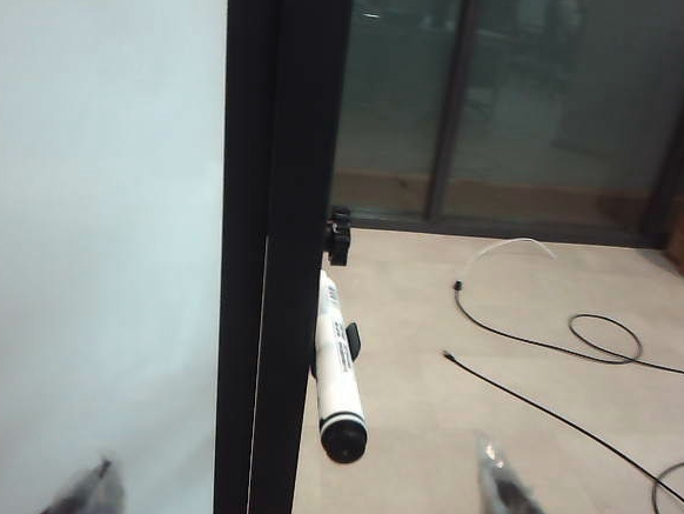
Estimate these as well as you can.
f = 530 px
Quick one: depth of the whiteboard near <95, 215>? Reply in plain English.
I'd estimate 0.188m.
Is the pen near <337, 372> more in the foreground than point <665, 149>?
yes
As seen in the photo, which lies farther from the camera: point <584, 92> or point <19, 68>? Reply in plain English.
Point <584, 92> lies farther out.
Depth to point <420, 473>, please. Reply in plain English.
Depth: 1.264m.
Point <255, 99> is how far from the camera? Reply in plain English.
It's about 0.170m away.
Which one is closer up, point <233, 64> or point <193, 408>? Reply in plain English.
That's point <233, 64>.
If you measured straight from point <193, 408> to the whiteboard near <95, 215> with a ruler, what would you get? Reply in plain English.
Somewhere around 0.093m.
